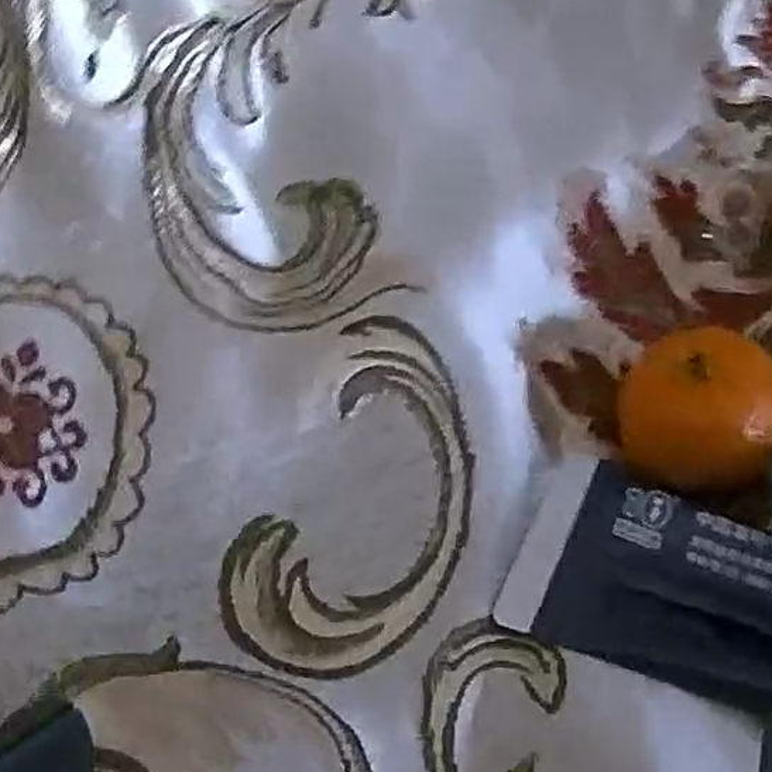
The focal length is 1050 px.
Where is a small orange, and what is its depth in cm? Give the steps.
Location: (704, 398)
Edges: (702, 328), (702, 494)
Span in the image = 494 - 328 = 166 px
True span ~ 3.6 cm
Distance = focal length * true span / span in the image = 1050 * 3.6 / 166 = 22.8 cm
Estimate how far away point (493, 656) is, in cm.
19.8
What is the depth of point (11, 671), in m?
0.17
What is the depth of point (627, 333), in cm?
24.4
